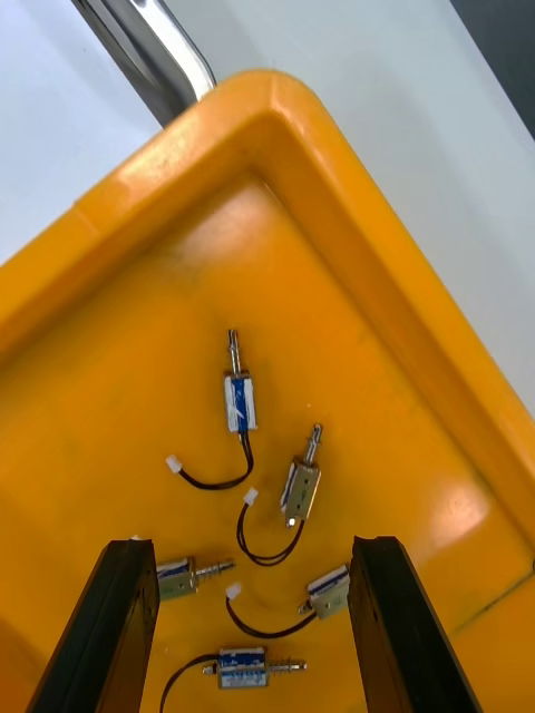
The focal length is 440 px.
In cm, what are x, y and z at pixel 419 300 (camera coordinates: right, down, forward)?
(6.6, -1.8, 17.8)

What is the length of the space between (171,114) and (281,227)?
0.077 meters

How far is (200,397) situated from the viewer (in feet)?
0.790

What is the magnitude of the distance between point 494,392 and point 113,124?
0.218m

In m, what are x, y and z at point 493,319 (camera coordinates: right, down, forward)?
(0.138, -0.015, 0.253)

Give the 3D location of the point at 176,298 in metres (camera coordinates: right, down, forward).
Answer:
(-0.042, -0.025, 0.232)

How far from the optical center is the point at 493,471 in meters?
0.240

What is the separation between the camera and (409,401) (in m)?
0.254

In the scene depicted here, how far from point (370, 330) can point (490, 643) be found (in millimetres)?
207

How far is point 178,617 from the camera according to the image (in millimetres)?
260

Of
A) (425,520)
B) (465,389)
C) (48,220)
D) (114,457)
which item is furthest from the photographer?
(425,520)

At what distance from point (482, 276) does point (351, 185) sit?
12.6 cm

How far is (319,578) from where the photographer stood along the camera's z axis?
0.261 metres

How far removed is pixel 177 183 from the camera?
16.5 cm

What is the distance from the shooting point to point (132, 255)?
0.218m

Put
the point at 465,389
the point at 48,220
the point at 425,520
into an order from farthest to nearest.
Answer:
the point at 425,520 → the point at 48,220 → the point at 465,389

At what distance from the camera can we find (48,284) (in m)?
0.162

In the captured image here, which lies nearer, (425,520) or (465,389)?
(465,389)

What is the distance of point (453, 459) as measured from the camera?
26.2 cm

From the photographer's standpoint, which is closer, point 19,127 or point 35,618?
point 19,127

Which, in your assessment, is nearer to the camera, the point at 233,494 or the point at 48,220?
the point at 48,220

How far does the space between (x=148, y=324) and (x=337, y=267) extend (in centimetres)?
10.3

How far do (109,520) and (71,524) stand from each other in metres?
0.021
